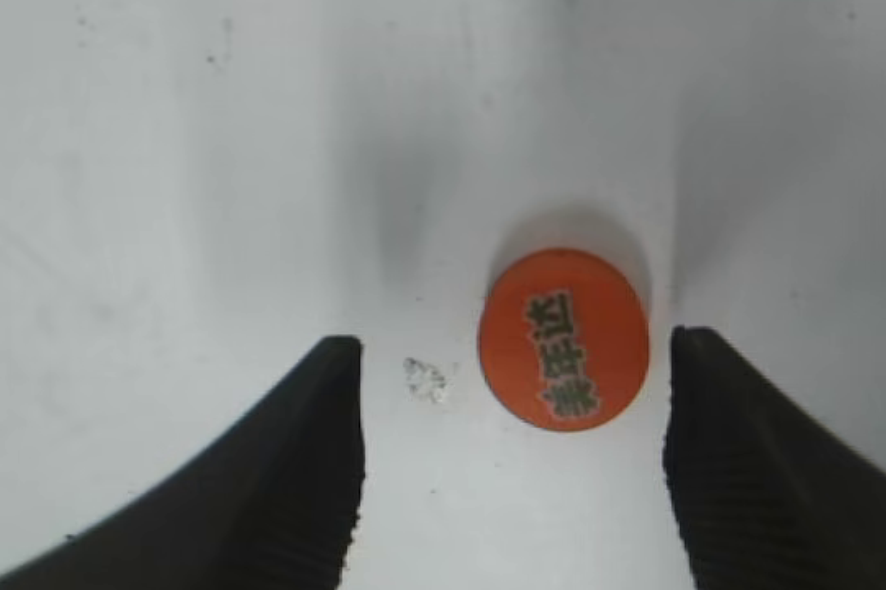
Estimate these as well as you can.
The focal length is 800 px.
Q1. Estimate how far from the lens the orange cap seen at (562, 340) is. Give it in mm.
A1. The orange cap seen at (562, 340) sits 129 millimeters from the camera.

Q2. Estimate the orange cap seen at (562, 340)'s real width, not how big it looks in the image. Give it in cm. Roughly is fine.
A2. A grasp on the orange cap seen at (562, 340) requires a jaw opening of about 3 centimeters.

